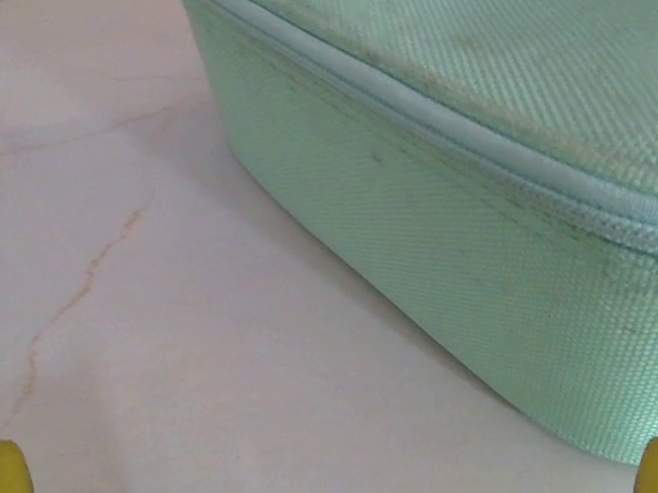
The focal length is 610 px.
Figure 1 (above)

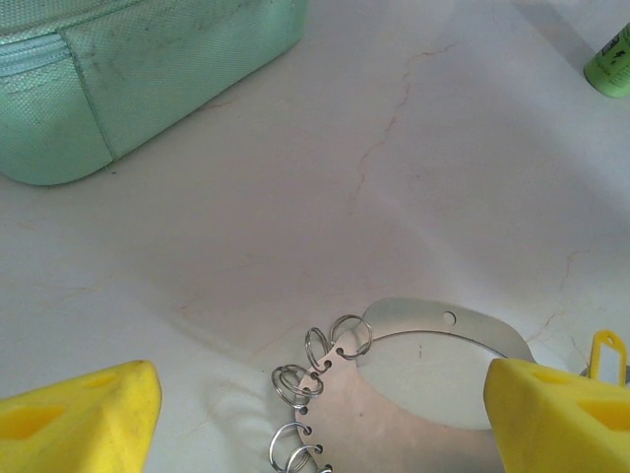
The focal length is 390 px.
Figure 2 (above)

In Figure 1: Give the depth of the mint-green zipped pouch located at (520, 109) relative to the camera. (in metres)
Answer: About 0.109 meters from the camera.
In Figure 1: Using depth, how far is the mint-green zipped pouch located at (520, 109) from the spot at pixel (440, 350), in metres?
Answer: Somewhere around 0.090 meters.
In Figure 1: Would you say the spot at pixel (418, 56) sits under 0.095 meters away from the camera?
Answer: nope
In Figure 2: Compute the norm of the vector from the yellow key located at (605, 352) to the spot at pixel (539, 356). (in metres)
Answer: That's roughly 0.052 meters.
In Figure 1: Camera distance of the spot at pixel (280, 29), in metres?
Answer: Estimated at 0.150 meters.
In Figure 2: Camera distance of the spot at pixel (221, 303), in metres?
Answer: 0.211 meters or so.
